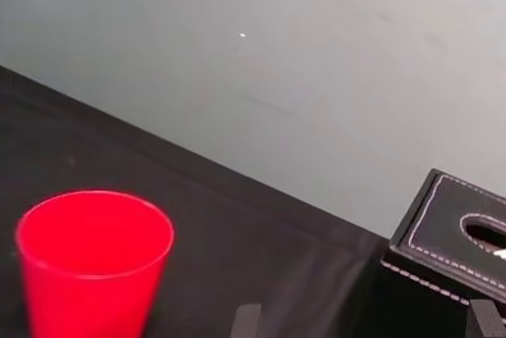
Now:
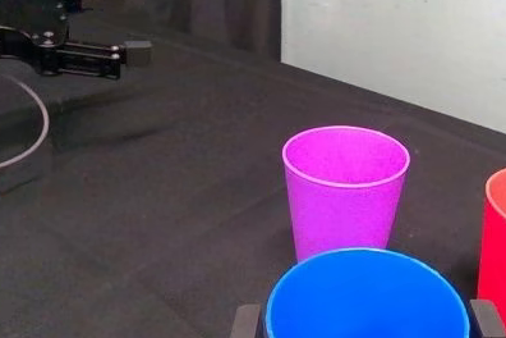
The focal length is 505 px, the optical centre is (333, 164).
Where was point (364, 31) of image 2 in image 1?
[88, 20]
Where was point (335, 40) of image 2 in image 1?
[56, 25]
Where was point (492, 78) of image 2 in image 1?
[214, 88]
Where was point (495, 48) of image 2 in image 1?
[217, 58]
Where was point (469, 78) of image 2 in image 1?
[193, 85]
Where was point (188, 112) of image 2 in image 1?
out of view
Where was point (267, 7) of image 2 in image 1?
out of view
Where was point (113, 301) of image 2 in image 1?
out of view
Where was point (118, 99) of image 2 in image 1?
out of view
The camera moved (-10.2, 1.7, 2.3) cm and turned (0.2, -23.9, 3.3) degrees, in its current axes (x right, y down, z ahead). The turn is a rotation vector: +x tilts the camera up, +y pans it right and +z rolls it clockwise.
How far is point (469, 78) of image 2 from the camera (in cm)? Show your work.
Match in image 1: (193, 85)
Lens distortion: small
Corrected for the turn = (193, 85) rotated by (-0.2, 23.9, -3.3) degrees = (403, 91)
Disparity in x = 403 − 469 = -66 px
Pixels from centre = 403 − 333 = 70 px
Depth = (focal length × move right − pixels from centre × move ahead) / disparity = (505 × (-10.2) − 70 × 2.3) / (-66) = (-5151 − 161) / (-66) = -5312 / (-66) = 80.5 cm
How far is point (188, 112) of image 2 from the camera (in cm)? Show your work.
Match in image 1: out of view, so can't triangulate
Estimated depth ≈ 49.1 cm
